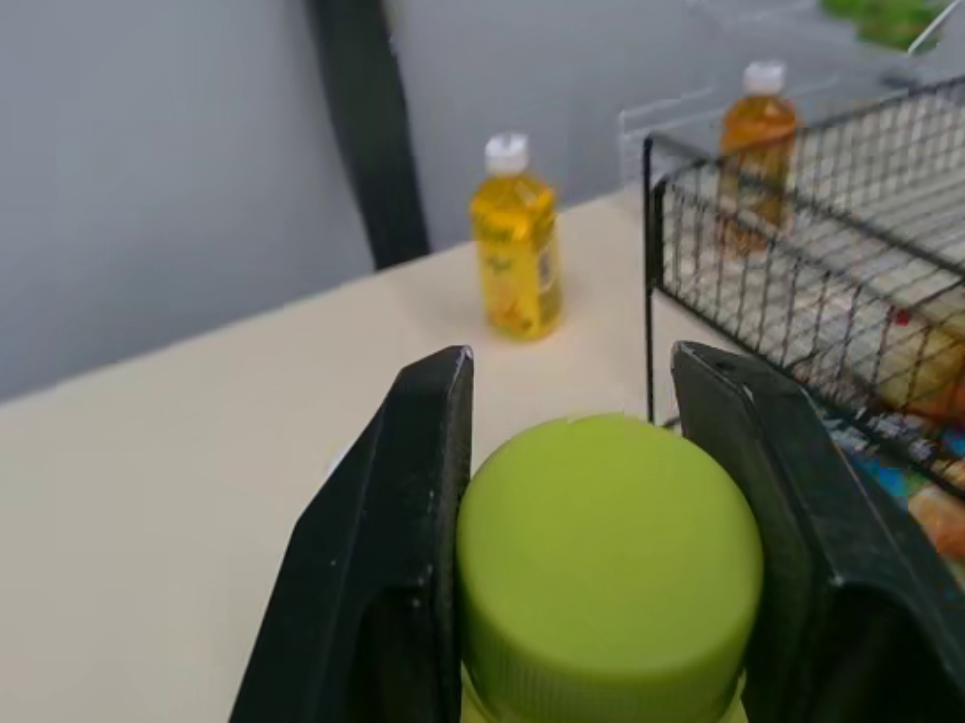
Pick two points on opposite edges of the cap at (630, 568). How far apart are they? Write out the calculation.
Real size ~ 2.9 cm
Edges: (458, 568), (761, 568)
Size in the image = 761 - 458 = 303 px
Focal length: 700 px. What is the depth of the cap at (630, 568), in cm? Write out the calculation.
Depth = focal length * real size / size in the image = 700 * 2.9 / 303 = 6.7 cm
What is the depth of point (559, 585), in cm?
6.5
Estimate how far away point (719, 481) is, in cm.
7.3
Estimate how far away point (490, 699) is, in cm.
6.8
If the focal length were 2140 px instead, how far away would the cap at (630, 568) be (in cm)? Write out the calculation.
Depth = focal length * real size / size in the image = 2140 * 2.9 / 303 = 20.5 cm
